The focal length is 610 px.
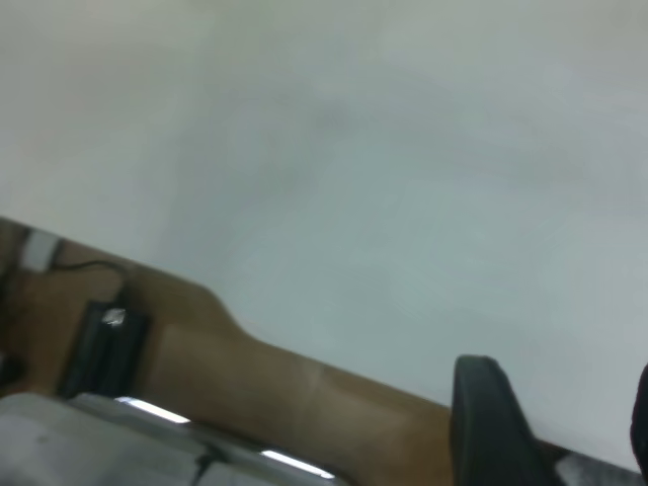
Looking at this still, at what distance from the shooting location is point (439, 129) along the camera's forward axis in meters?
0.47

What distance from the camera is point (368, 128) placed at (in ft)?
1.55

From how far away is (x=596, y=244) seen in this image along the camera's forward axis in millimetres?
437

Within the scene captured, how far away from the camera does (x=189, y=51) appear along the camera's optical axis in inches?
19.82

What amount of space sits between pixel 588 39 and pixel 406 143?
159 mm

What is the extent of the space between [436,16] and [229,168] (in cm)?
20.2

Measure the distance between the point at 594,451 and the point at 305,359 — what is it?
0.672 feet

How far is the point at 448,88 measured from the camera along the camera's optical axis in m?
0.47

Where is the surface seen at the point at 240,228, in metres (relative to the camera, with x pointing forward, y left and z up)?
(0.465, 0.059, 0.015)

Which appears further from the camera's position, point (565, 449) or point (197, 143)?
point (197, 143)

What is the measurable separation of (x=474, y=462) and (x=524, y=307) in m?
0.37

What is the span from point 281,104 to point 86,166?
161mm

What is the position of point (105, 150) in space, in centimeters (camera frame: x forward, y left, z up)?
(49.0, 16.8, 7.8)

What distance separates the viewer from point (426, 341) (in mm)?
433

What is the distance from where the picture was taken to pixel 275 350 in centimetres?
47.4

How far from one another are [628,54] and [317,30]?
23.7 cm

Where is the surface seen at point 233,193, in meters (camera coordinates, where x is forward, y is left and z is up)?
(0.472, 0.065, 0.042)

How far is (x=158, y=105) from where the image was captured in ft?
1.62

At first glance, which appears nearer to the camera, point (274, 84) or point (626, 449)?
point (626, 449)

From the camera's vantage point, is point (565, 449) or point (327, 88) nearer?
point (565, 449)

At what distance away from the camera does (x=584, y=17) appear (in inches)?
18.71
